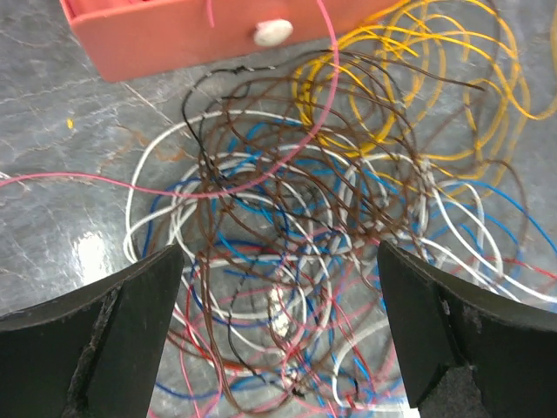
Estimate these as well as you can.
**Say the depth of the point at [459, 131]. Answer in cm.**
26.4 centimetres.

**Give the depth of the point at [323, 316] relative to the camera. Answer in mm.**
222 millimetres.

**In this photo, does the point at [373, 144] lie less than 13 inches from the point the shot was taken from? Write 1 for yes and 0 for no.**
1

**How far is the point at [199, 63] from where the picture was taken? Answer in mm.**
202 millimetres.

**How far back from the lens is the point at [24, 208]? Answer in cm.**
17.8 centimetres.

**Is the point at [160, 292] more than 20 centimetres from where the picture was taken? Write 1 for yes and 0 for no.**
0

